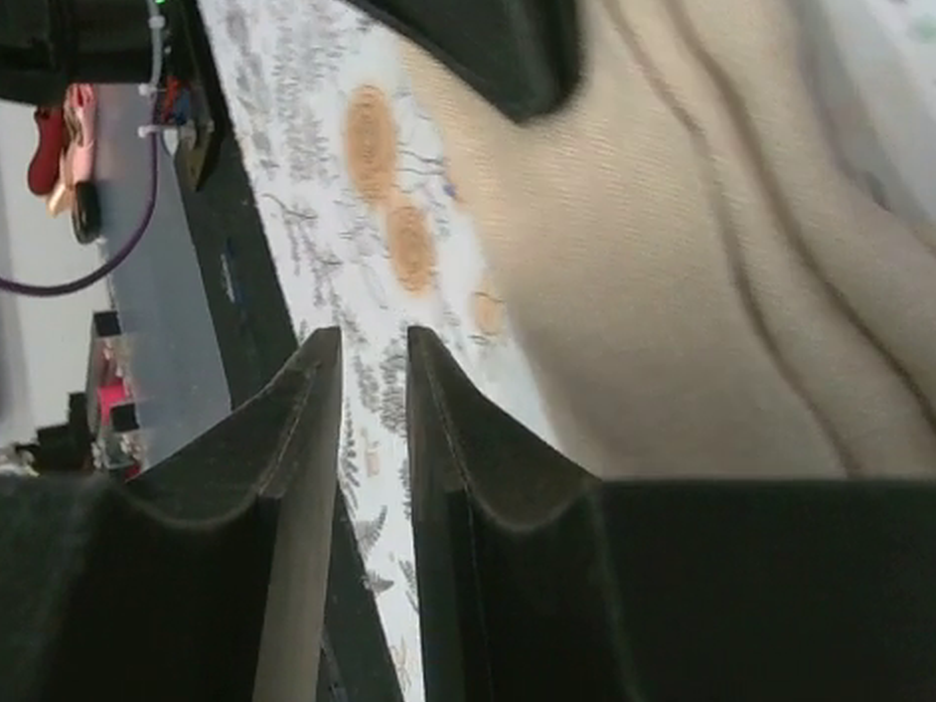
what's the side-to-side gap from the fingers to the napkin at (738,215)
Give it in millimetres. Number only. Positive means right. 56
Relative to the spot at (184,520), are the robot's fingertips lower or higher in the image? higher
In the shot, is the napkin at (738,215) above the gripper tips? yes
